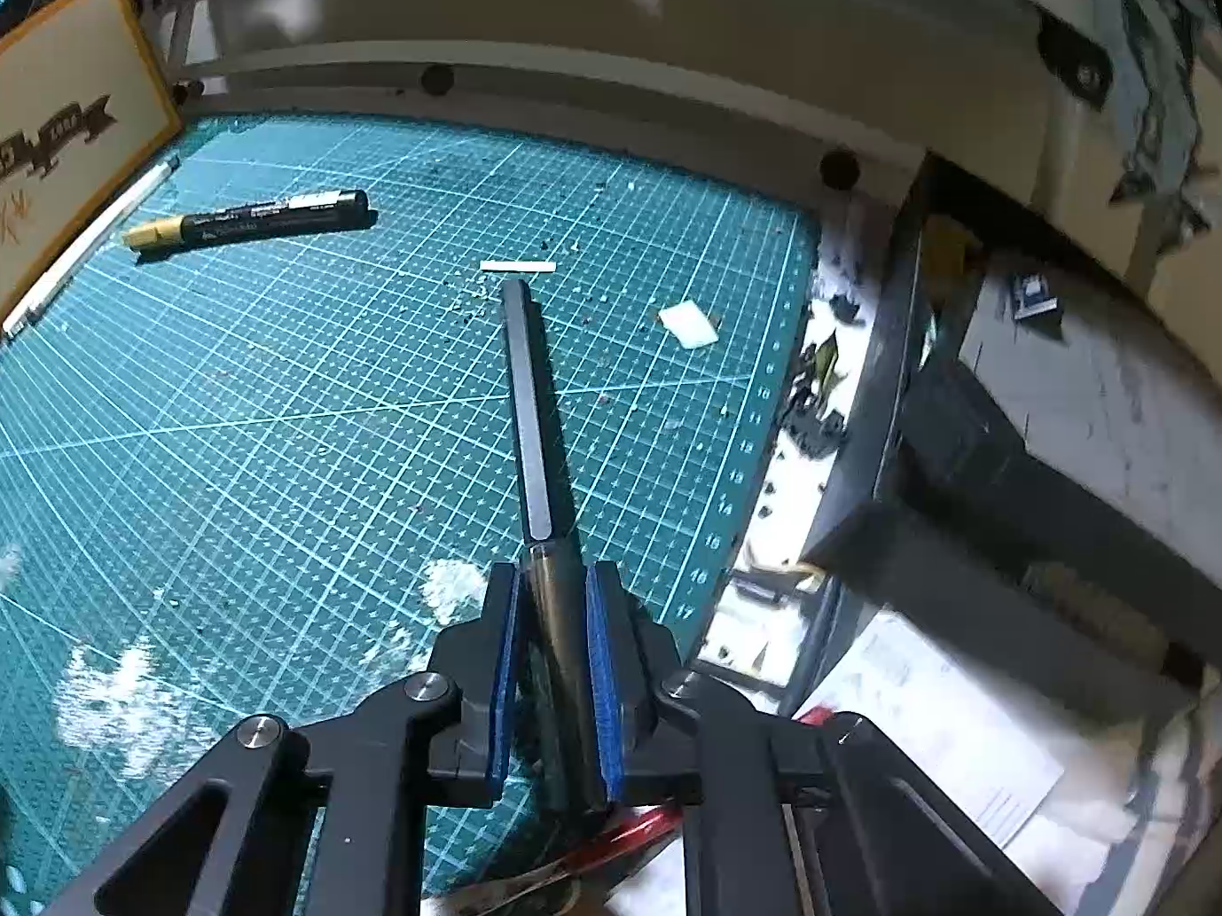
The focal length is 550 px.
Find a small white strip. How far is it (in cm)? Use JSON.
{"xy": [517, 265], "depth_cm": 18.6}
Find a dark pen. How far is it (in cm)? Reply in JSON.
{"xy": [536, 421], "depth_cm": 14.7}
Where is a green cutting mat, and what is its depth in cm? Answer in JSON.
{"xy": [244, 448], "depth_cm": 15.7}
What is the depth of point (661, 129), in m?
0.232
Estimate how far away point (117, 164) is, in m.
0.257
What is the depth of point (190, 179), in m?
0.253
